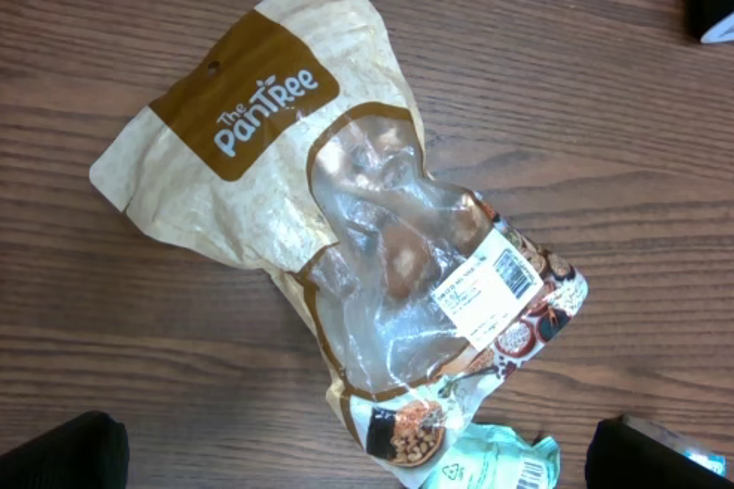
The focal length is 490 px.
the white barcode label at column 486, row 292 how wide 4.7 cm
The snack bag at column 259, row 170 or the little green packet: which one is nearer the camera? The snack bag
